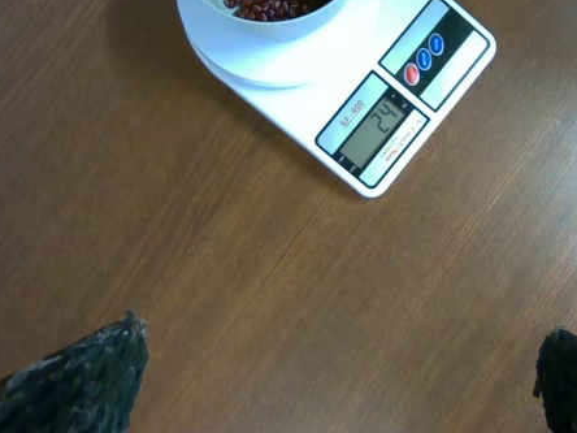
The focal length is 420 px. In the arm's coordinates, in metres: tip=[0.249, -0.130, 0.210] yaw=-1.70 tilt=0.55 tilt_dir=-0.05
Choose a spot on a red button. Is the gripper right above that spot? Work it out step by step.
Red button: at (413, 74)
Spot straight below the gripper: (360, 273)
Offset right in the image ≈ 0.038 m
Offset up in the image ≈ 0.145 m
Image right, in the arm's axes = (cos(yaw), sin(yaw)) = (cos(-1.70), sin(-1.70)) = (-0.129, -0.992)
Image up, in the arm's axes = (-sin(yaw), cos(yaw)) = (0.992, -0.129)
Move = offset right · image right + offset up · image up = 0.038 · (-0.129, -0.992) + 0.145 · (0.992, -0.129) = (0.139, -0.056) m
Target = tip + move = (0.249, -0.130) + (0.139, -0.056) = (0.388, -0.186) m
Length of the move = √(0.139² + (-0.056)²) = 0.150 m
Lined up (within 0.02 m)? 0.150 ≥ 0.02, so no
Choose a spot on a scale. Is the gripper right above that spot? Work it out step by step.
Scale: at (358, 86)
Spot straight below the gripper: (360, 273)
Offset right in the image ≈ -0.002 m
Offset up in the image ≈ 0.135 m
Image right, in the arm's axes = (cos(yaw), sin(yaw)) = (cos(-1.70), sin(-1.70)) = (-0.129, -0.992)
Image up, in the arm's axes = (-sin(yaw), cos(yaw)) = (0.992, -0.129)
Move = offset right · image right + offset up · image up = -0.002 · (-0.129, -0.992) + 0.135 · (0.992, -0.129) = (0.134, -0.015) m
Target = tip + move = (0.249, -0.130) + (0.134, -0.015) = (0.383, -0.145) m
Length of the move = √(0.134² + (-0.015)²) = 0.135 m
Lined up (within 0.02 m)? 0.135 ≥ 0.02, so no
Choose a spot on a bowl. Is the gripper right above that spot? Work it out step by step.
Bowl: at (309, 18)
Spot straight below the gripper: (360, 273)
Offset right in the image ≈ -0.030 m
Offset up in the image ≈ 0.152 m
Image right, in the arm's axes = (cos(yaw), sin(yaw)) = (cos(-1.70), sin(-1.70)) = (-0.129, -0.992)
Image up, in the arm's axes = (-sin(yaw), cos(yaw)) = (0.992, -0.129)
Move = offset right · image right + offset up · image up = -0.030 · (-0.129, -0.992) + 0.152 · (0.992, -0.129) = (0.155, 0.010) m
Target = tip + move = (0.249, -0.130) + (0.155, 0.010) = (0.404, -0.120) m
Length of the move = √(0.155² + 0.010²) = 0.155 m
Lined up (within 0.02 m)? 0.155 ≥ 0.02, so no
